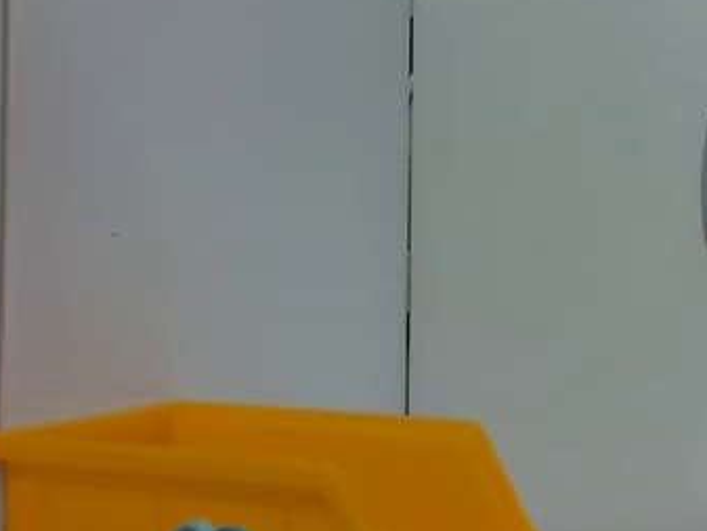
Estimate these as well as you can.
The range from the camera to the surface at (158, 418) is 67.8 cm.
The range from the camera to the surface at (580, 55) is 87.6 cm.
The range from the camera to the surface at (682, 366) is 85.2 cm.
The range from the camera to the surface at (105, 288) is 65.3 cm.
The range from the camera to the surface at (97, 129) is 64.3 cm.
